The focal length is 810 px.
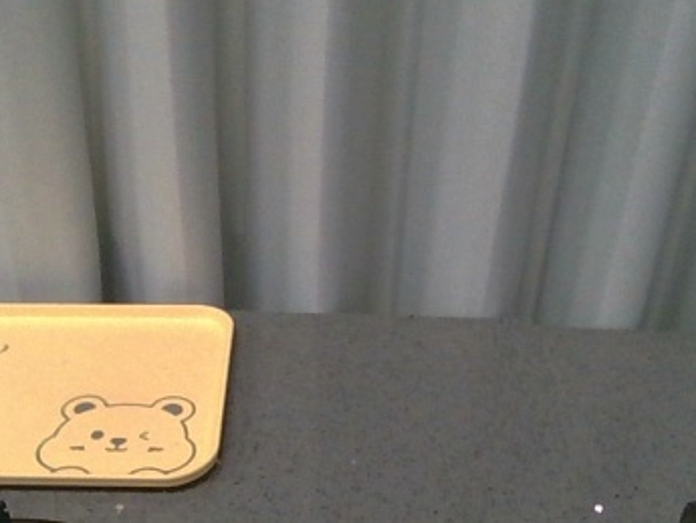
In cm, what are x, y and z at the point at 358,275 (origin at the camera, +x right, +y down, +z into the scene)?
(0.8, 1.4, 74.3)

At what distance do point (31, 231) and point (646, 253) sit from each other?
52.6cm

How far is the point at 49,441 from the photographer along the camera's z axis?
52.1cm

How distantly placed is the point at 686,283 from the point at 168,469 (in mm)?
502

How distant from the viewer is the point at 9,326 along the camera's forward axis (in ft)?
2.19

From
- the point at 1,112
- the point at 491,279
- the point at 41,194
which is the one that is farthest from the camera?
the point at 491,279

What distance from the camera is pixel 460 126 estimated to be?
673 millimetres

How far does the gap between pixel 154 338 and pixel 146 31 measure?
0.796ft

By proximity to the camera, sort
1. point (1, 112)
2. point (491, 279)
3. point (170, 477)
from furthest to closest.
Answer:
point (491, 279) > point (1, 112) > point (170, 477)

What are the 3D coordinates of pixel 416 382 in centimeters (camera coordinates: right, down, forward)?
(5.2, 9.4, 62.6)

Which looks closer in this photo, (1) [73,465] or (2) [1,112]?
(1) [73,465]

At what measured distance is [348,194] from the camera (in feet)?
2.29

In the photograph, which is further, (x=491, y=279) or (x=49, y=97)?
(x=491, y=279)

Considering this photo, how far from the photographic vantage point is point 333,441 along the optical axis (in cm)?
54.8

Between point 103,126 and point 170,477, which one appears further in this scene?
point 103,126

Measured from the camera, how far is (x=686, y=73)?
65.1 cm

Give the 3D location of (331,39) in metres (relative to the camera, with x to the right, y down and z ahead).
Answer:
(-0.014, -0.166, 0.628)

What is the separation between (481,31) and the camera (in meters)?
0.64

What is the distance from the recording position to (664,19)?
636 millimetres

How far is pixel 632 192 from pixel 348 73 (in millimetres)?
253

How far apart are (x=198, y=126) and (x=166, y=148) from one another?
0.03 metres

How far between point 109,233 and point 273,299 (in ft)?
0.53

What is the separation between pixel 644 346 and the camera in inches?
27.40
